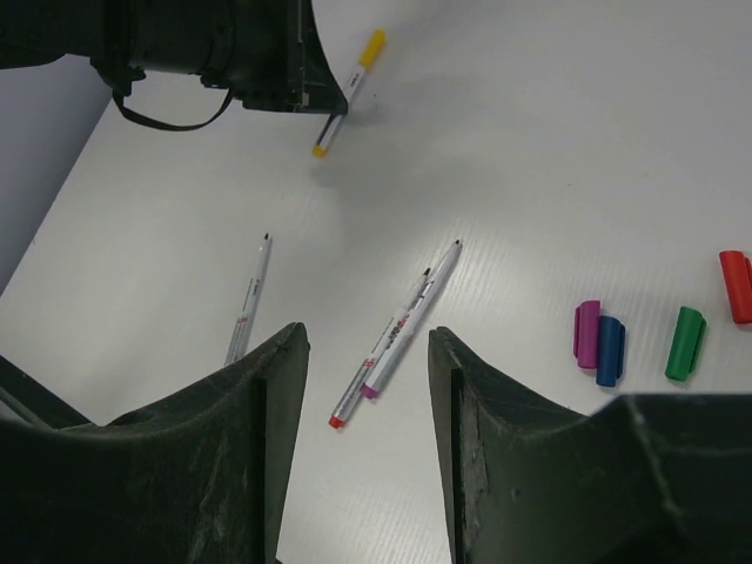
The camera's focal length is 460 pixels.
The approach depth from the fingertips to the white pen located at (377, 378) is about seventy-one millimetres.
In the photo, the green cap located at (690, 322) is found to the right of the gripper.
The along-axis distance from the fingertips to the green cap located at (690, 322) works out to sixty-five millimetres.
